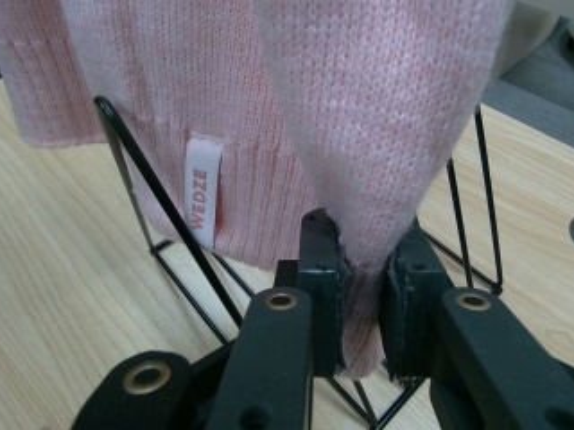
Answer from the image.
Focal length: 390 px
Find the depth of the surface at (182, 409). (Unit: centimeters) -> 5.6 centimeters or so.
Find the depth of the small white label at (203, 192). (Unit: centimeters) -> 15.9 centimeters or so.
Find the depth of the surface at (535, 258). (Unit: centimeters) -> 26.5 centimeters or so.
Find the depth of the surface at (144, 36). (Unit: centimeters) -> 11.6 centimeters or so.
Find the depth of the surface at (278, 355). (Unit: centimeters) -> 5.8 centimeters or so.
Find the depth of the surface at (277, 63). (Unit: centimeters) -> 7.4 centimeters or so.
